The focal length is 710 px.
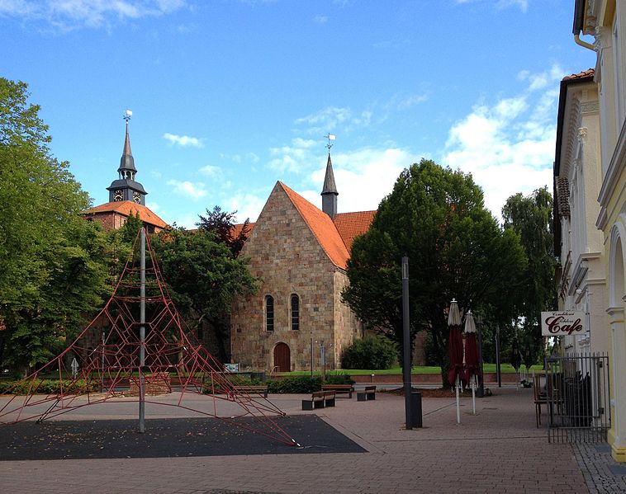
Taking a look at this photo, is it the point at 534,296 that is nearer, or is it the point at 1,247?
the point at 1,247

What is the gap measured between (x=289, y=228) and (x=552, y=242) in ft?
65.2

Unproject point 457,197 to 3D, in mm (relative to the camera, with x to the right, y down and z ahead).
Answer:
(7116, -2433, 34719)

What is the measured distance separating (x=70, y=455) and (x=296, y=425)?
641 centimetres

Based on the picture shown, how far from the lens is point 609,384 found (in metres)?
12.3

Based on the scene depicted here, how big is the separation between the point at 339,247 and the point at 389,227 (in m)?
24.4

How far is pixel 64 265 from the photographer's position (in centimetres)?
4250

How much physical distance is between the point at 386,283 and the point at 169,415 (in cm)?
1395

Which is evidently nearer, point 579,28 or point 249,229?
point 579,28

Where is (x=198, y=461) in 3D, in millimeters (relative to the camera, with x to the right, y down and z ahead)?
(-1970, 3698, 12180)

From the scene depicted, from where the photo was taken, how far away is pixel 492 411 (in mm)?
22672

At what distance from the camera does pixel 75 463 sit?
478 inches

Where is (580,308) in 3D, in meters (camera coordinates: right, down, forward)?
(7.41, 1.72, 19.62)

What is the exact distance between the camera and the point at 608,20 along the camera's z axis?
11016 millimetres

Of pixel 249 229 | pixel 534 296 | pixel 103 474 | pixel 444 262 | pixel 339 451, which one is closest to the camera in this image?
pixel 103 474

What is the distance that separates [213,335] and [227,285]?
1144 centimetres

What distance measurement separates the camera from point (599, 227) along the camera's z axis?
40.9 ft

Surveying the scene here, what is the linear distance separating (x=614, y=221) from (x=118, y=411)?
63.4ft

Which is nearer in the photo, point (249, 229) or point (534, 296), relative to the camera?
point (534, 296)

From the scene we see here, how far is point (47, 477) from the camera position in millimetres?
10609

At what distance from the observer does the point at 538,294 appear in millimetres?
40344

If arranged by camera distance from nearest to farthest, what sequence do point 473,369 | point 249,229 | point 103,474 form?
point 103,474 → point 473,369 → point 249,229

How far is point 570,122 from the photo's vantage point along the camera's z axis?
17703mm
